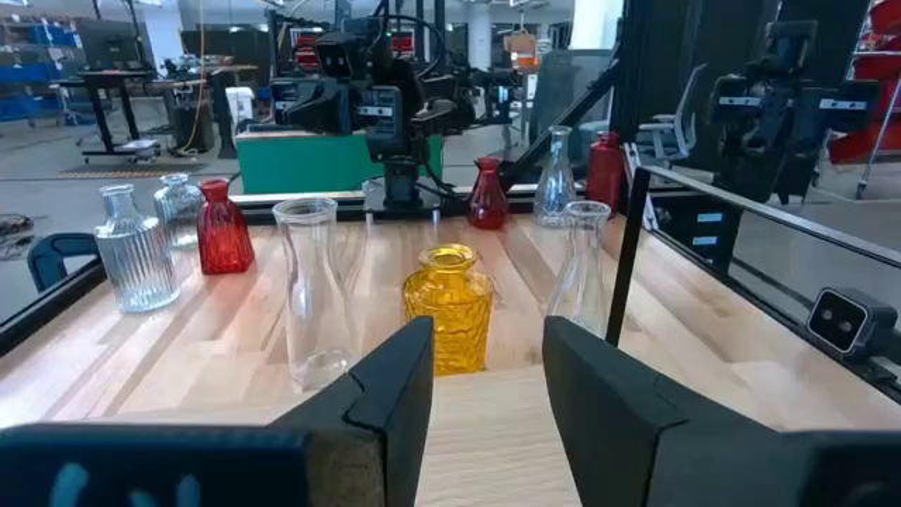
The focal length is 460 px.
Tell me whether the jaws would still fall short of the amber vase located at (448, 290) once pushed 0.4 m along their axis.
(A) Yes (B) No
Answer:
(B) No
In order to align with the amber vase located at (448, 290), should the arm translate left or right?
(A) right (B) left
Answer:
(B) left
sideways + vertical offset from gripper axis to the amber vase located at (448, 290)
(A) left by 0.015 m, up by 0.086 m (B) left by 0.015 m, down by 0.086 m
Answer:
(B) left by 0.015 m, down by 0.086 m
